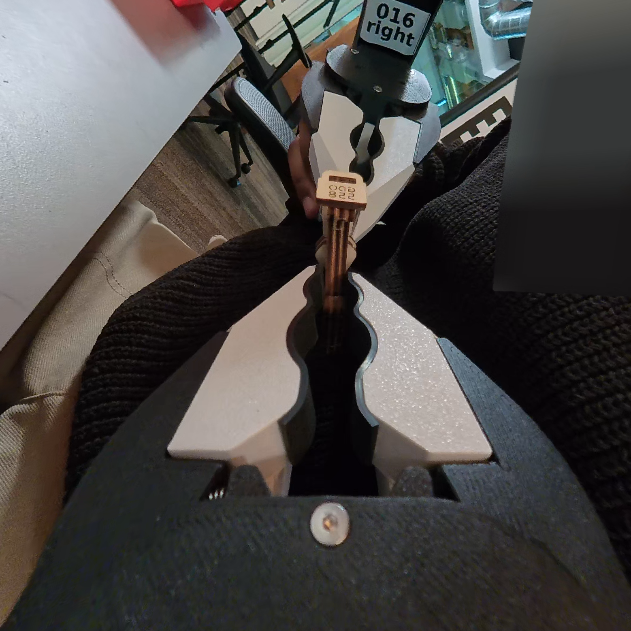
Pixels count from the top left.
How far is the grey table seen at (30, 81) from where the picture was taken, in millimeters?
121 mm.
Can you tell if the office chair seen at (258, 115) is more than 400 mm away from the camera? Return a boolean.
False
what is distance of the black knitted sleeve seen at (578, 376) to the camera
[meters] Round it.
0.12 m.
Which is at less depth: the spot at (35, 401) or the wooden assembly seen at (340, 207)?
The wooden assembly seen at (340, 207).
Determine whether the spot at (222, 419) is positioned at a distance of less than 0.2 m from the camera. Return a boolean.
True
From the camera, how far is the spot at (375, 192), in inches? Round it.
6 in.
